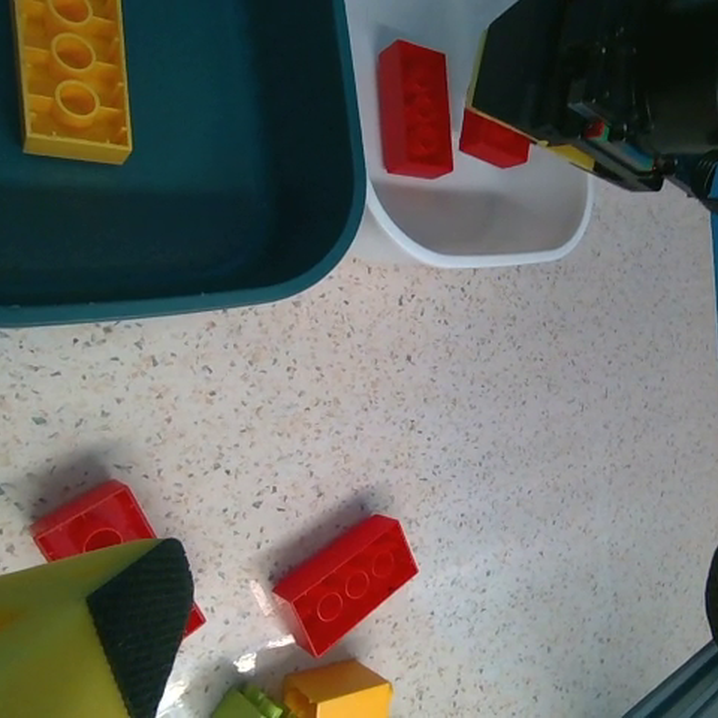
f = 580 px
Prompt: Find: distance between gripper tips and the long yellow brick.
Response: 21.1 cm.

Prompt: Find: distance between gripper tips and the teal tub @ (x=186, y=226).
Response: 20.4 cm.

